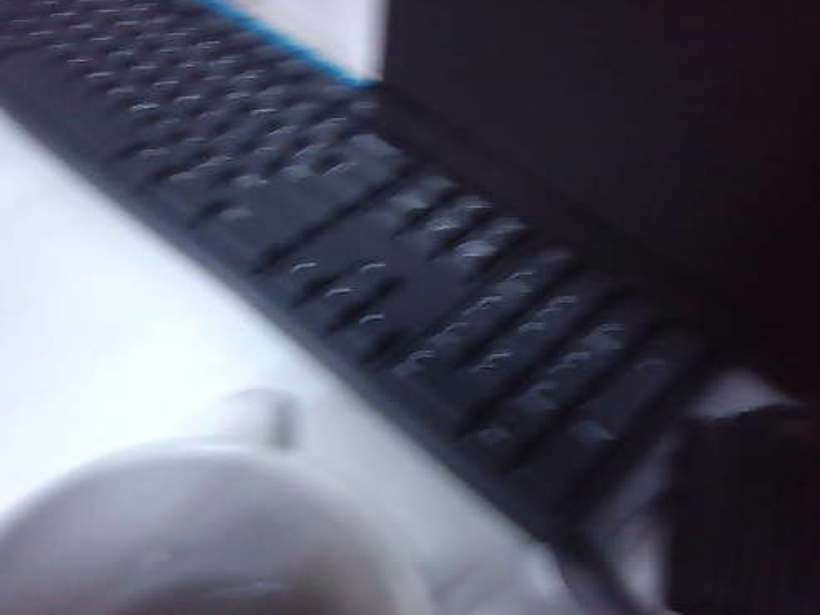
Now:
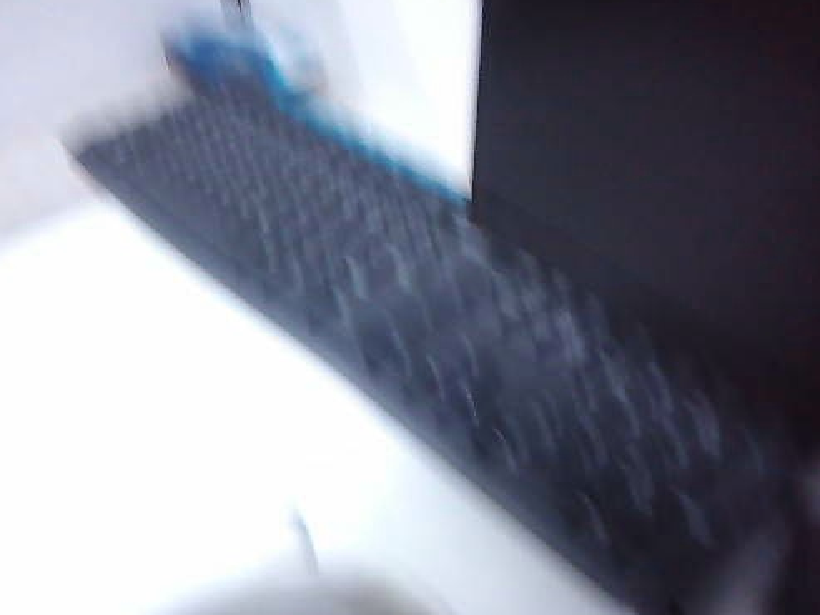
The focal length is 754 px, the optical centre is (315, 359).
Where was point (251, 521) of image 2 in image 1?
[133, 443]
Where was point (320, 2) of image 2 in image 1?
out of view
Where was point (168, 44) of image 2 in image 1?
out of view
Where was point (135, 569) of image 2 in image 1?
[1, 498]
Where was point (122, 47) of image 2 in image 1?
out of view
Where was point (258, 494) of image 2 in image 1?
[140, 414]
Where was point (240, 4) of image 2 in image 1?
out of view
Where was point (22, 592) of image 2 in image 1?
out of view
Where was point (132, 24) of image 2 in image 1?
out of view
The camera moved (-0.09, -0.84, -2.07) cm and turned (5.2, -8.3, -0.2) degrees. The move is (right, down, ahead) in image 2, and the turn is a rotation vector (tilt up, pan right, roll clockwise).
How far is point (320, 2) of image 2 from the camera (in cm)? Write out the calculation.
Match in image 1: out of view, so can't triangulate
Estimated depth ≈ 60.3 cm
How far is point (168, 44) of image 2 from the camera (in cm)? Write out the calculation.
Match in image 1: out of view, so can't triangulate
Estimated depth ≈ 68.2 cm
